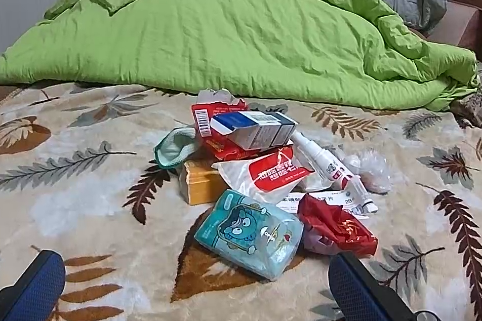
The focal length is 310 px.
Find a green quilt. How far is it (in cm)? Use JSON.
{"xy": [276, 18], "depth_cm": 68.4}
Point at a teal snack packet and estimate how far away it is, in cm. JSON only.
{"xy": [256, 235], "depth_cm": 23.1}
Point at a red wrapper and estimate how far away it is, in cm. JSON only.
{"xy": [332, 231], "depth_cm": 23.2}
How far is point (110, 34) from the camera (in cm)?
62.4
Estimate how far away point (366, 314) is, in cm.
7.7
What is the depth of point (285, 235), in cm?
22.6
